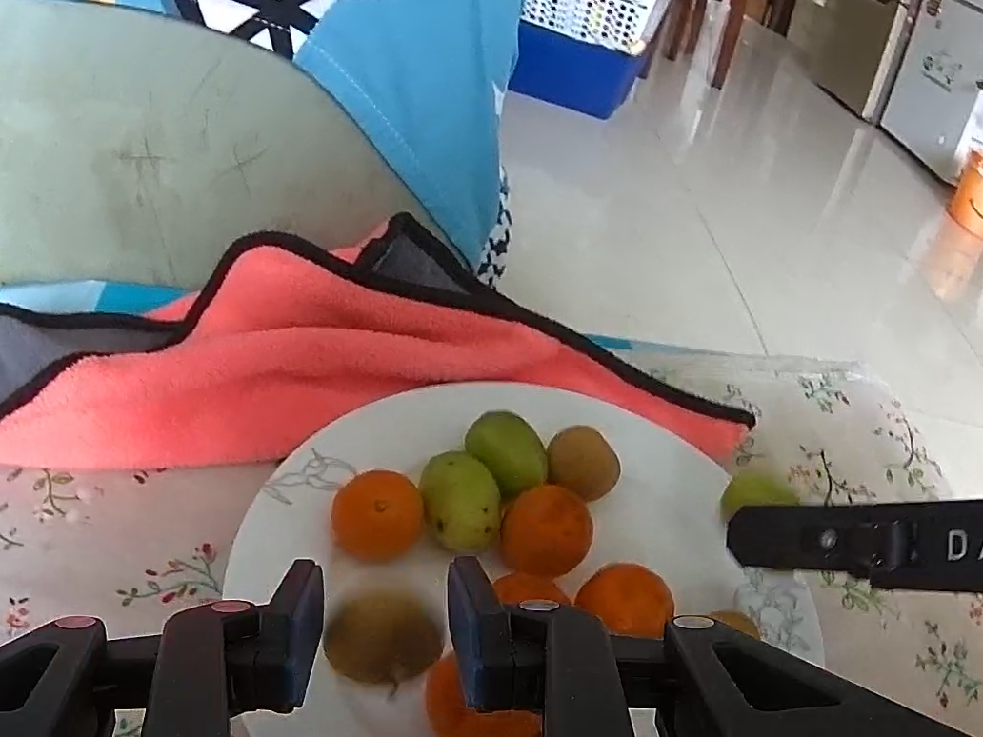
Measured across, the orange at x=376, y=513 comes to 29 mm.
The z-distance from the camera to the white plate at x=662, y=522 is 256 mm.
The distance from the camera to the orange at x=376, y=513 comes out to 223 mm.
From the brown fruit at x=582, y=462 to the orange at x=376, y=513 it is 81 mm.
